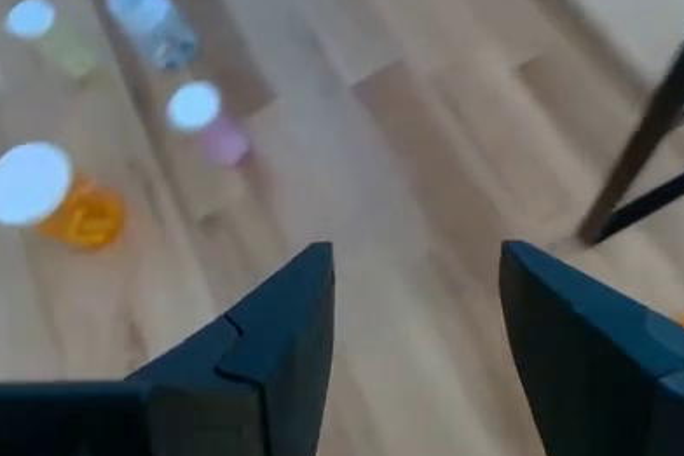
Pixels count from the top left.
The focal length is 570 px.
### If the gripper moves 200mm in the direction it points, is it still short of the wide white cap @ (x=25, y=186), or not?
no

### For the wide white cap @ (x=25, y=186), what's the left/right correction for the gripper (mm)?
190mm to the left

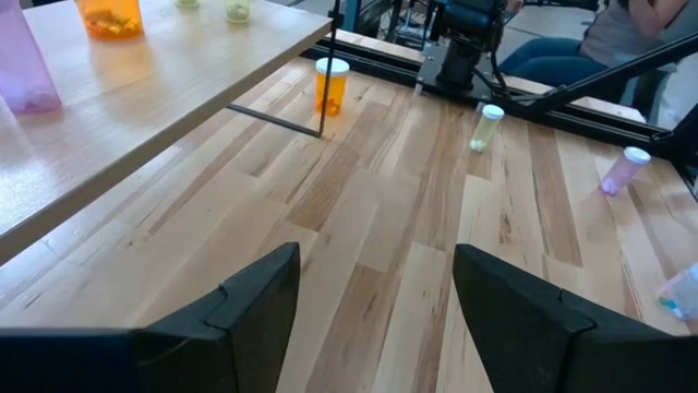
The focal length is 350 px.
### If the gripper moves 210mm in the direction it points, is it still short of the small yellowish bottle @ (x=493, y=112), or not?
yes

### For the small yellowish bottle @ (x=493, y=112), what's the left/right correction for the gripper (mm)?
175mm to the right

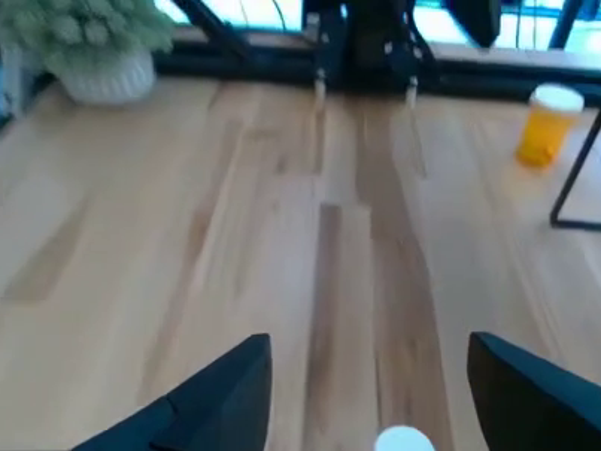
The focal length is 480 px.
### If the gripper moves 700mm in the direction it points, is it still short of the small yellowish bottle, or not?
no

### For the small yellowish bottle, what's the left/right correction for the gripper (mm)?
202mm to the right

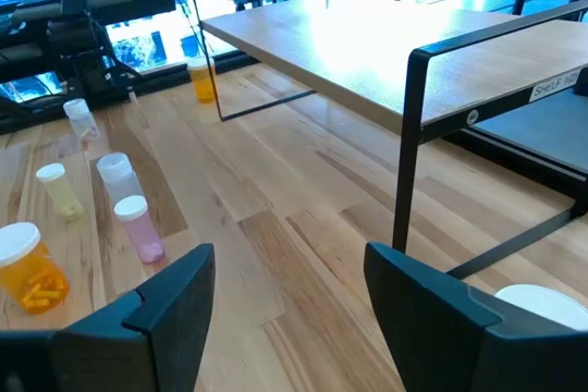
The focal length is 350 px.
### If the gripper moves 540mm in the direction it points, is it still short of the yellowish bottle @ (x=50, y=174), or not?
no

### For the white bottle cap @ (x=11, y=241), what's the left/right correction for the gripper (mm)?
204mm to the left

